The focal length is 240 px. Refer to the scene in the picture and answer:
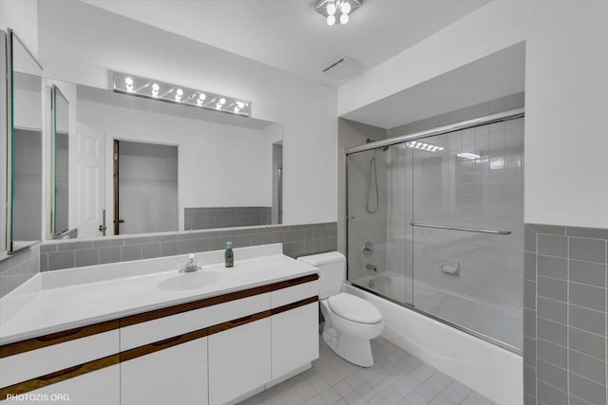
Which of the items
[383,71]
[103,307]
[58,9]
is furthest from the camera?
[383,71]

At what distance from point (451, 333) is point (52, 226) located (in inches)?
106

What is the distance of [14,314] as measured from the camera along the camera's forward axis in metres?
1.10

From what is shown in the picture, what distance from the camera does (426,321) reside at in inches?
76.9

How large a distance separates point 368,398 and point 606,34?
2.32m

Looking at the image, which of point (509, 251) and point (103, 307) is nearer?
point (103, 307)

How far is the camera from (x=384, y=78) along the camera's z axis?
2.10 metres

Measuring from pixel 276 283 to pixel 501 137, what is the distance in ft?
7.86

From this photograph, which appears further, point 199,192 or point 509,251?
point 509,251

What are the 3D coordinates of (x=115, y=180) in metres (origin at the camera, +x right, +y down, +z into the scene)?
(-1.24, -0.14, 1.58)

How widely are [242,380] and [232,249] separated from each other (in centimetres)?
84

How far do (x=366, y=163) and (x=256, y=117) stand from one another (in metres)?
1.38

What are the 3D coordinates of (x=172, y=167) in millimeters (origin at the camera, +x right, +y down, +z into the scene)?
(-964, -258, 1768)

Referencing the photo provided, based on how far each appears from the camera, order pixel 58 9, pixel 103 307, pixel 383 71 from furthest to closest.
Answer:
pixel 383 71 > pixel 58 9 > pixel 103 307

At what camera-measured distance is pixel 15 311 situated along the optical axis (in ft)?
3.65

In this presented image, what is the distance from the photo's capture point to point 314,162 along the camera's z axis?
2441 mm

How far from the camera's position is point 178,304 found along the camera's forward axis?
1.25 meters

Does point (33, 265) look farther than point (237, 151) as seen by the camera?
No

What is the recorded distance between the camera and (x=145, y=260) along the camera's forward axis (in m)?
1.61

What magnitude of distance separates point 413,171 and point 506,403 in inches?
81.3

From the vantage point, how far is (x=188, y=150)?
5.95ft

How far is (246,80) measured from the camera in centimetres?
204

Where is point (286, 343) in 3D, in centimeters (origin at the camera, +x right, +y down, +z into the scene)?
(-12, 95, 162)
